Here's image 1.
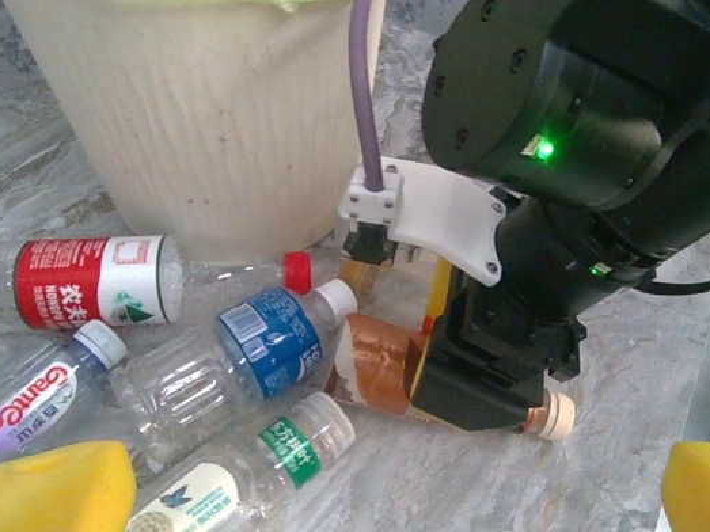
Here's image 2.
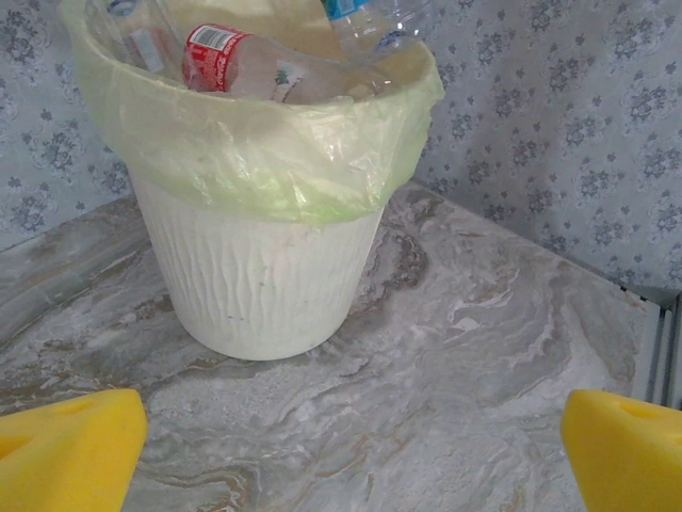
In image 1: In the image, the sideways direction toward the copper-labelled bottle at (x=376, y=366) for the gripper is left.
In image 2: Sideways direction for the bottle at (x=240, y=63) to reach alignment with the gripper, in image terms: right.
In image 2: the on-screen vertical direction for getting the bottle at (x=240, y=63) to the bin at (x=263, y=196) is down
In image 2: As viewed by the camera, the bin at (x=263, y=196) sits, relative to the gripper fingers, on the left.
